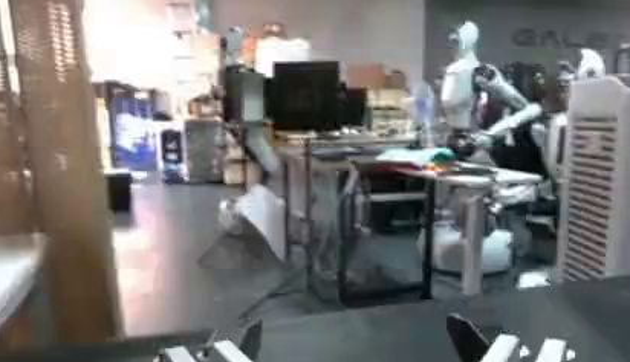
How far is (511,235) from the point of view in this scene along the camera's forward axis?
3.192 metres

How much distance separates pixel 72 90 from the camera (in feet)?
3.280

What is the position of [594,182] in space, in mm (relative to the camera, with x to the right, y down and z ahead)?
(858, 5, 1516)

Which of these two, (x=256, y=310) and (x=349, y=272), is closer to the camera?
(x=256, y=310)

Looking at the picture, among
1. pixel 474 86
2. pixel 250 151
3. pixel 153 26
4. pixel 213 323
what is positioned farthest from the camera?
pixel 153 26

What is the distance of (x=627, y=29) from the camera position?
24.576 ft

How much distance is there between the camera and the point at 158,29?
24.644 feet

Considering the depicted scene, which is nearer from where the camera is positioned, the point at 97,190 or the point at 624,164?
the point at 97,190

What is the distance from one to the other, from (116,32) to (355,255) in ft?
18.544

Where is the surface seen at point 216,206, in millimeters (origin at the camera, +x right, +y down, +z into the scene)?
(-1003, 272, 5206)

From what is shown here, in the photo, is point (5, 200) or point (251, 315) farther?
point (251, 315)

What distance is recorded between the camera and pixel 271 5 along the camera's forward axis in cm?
761.6

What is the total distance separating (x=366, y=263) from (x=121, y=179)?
9.818ft

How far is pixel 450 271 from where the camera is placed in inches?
118.39

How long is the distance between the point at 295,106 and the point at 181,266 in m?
1.593

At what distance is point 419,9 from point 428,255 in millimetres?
5985

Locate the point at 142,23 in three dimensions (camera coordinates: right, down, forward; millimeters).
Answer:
(-2471, -2261, 7484)

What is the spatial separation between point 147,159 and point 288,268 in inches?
181.87

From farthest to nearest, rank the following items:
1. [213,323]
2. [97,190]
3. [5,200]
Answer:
[213,323]
[5,200]
[97,190]

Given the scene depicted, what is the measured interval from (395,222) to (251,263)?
152.3 centimetres

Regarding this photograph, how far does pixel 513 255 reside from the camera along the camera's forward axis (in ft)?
10.855

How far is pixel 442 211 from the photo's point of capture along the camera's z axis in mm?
3536

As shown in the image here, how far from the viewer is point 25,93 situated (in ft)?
3.743
